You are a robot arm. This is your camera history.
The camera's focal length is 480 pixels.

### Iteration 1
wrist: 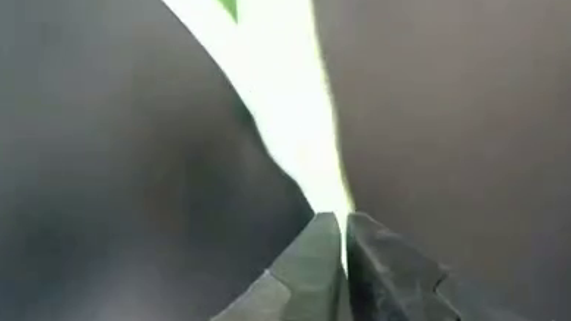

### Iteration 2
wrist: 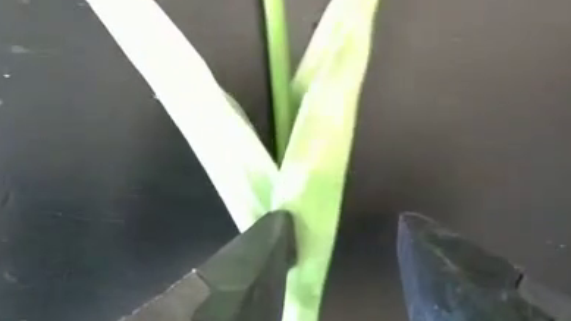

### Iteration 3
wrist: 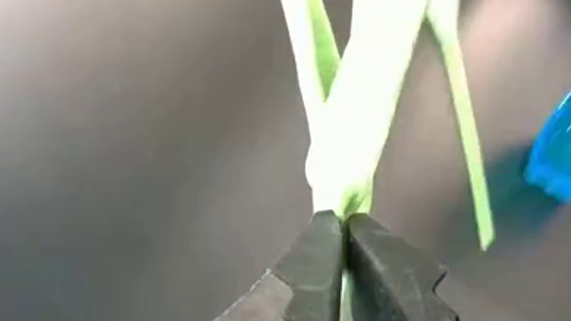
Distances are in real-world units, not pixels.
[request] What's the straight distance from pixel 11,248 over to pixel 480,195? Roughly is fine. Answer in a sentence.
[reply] They're about 33 centimeters apart.
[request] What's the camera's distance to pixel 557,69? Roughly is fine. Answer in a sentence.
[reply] I'd say 44 centimeters.
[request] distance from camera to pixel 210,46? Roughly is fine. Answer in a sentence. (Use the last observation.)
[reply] It's 39 centimeters away.
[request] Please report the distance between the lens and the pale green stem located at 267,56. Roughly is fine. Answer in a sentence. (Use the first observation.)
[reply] I'd say 12 centimeters.
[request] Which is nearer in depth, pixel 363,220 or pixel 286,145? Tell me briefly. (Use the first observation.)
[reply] Pixel 363,220.
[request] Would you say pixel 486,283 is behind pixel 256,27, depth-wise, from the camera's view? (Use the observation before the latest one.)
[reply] Nope.
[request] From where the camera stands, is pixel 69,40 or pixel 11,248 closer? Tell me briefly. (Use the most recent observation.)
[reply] Should be pixel 11,248.
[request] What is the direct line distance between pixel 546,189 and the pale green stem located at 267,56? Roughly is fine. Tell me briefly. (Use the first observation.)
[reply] Just about 9 centimeters.
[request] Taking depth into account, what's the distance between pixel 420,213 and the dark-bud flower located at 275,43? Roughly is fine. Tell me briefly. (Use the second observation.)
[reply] Around 5 centimeters.
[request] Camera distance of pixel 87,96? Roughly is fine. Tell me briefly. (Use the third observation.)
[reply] About 35 centimeters.
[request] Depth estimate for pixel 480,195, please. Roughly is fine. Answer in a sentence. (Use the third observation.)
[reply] It's 37 centimeters away.
